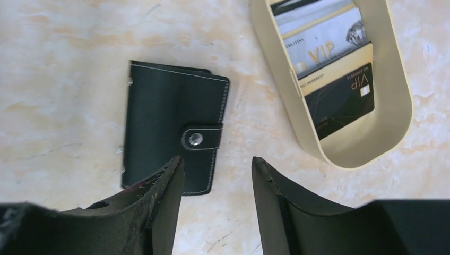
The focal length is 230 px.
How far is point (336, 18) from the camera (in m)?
0.206
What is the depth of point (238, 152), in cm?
22.2
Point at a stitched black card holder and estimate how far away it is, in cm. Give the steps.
Pixel: (177, 94)
Edge pixels: (126, 124), (220, 135)
Apparent size = √((220 − 126)² + (135 − 124)²) = 95 px
Physical size ≈ 7.8 cm
Depth = focal length × physical size / apparent size = 230 × 7.8 / 95 = 18.9 cm
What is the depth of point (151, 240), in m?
0.077
